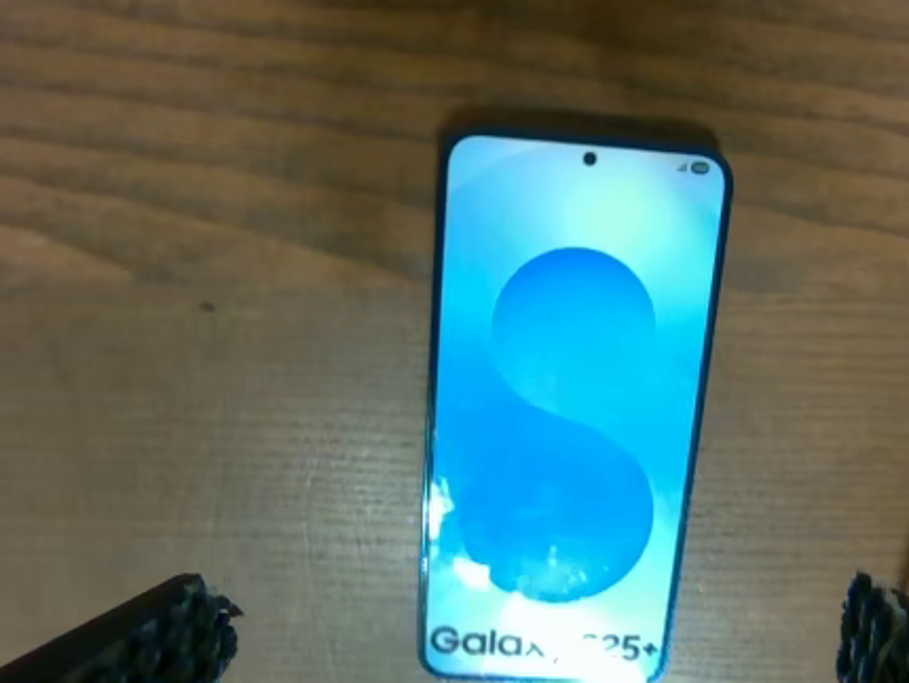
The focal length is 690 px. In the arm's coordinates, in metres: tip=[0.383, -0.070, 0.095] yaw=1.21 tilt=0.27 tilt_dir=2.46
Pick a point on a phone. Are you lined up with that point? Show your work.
Phone: at (580, 220)
Where the gripper would land: (506, 436)
Gap right in the image ≈ 0.019 m
Gap up in the image ≈ 0.057 m
Image right, in the arm's axes = (cos(yaw), sin(yaw)) = (cos(1.21), sin(1.21)) = (0.353, 0.936)
Image up, in the arm's axes = (-sin(yaw), cos(yaw)) = (-0.936, 0.353)
Move = gap right * image right + gap up * image up = 0.019 * (0.353, 0.936) + 0.057 * (-0.936, 0.353) = (-0.047, 0.038) m
Goal = tip + move = (0.383, -0.070) + (-0.047, 0.038) = (0.336, -0.032) m
Distance to move = sqrt((-0.047)^2 + 0.038^2) = 0.060 m
Lined up (within 0.02 m)? 0.060 >= 0.02, so no
